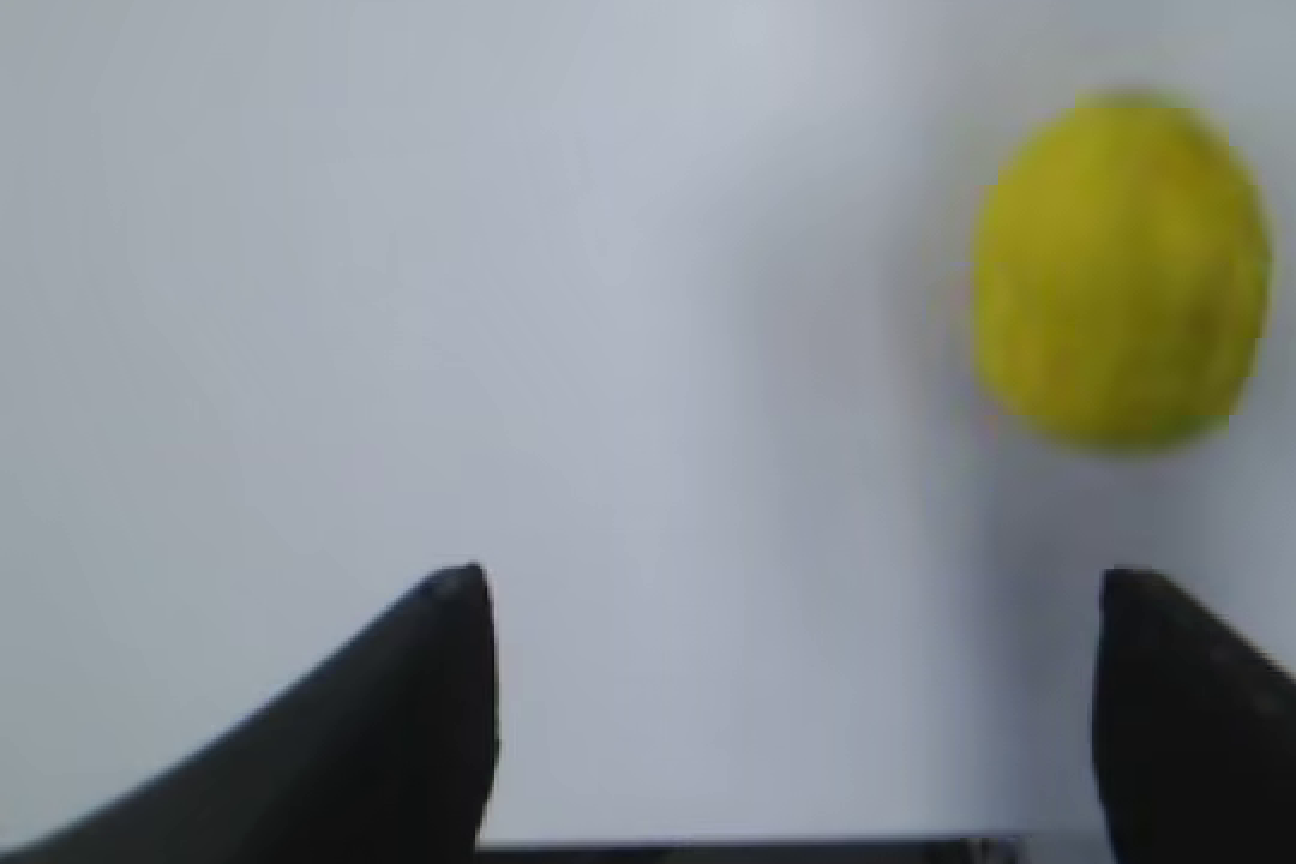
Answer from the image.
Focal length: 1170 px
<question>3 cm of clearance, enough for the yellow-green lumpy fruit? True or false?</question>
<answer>false</answer>
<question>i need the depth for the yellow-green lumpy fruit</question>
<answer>~22.3 cm</answer>
